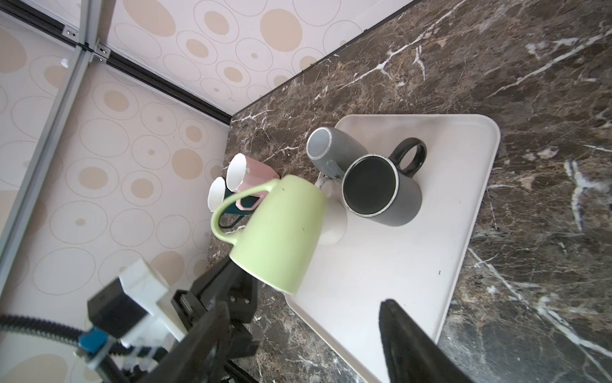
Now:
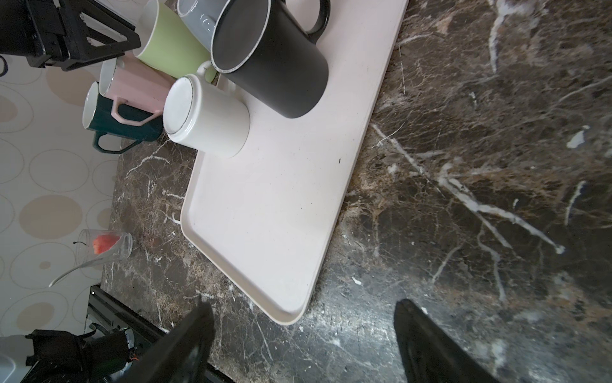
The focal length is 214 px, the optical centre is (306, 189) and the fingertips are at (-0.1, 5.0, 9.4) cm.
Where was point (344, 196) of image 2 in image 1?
[447, 304]
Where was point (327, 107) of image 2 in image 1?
[424, 224]
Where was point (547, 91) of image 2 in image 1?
out of view
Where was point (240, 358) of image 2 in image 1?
out of view
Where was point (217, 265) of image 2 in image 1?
[322, 337]
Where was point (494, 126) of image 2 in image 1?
[586, 275]
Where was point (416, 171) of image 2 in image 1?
[514, 296]
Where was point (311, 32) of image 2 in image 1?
[408, 169]
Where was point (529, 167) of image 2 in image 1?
out of view
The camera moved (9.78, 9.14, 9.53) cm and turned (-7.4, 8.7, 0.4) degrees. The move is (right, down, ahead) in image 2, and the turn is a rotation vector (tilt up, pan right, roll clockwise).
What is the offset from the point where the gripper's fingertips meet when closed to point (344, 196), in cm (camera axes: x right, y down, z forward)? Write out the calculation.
In image 1: (447, 304)
Lens distortion: small, but non-square pixels can throw off triangulation
Estimated depth ≈ 21.4 cm
Right of the camera = (x - centre x) · depth / focal length = (344 - 306) · 21.4 / 214 = 3.8 cm
Down from the camera = (y - centre y) · depth / focal length = (196 - 189) · 21.4 / 214 = 0.7 cm
From the fingertips = (right, down, depth) - fingertips = (3.8, 0.7, 21.4) - (-0.1, 5.0, 9.4) = (3.9, -4.3, 12.0) cm
Would the fingertips close on that exact spot? no
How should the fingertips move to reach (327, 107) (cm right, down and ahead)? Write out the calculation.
In image 1: (424, 224)
Lens distortion: small, but non-square pixels can throw off triangulation
Estimated depth ≈ 24.1 cm
Right of the camera ≈ 2.4 cm
Down from the camera ≈ -8.6 cm
From the fingertips = (right, down, depth) - fingertips = (2.4, -8.6, 24.1) - (-0.1, 5.0, 9.4) = (2.5, -13.6, 14.7) cm
Would the fingertips close on that exact spot? no
